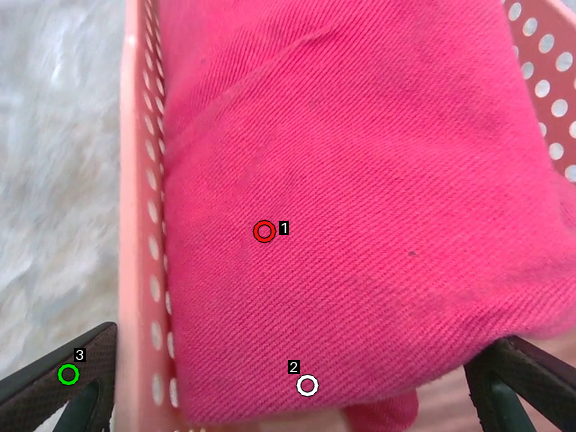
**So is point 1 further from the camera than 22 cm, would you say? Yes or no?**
No

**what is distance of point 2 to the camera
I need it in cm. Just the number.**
8.3

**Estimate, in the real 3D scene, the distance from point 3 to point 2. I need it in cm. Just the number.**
5.2

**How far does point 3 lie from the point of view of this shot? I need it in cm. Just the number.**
7.3

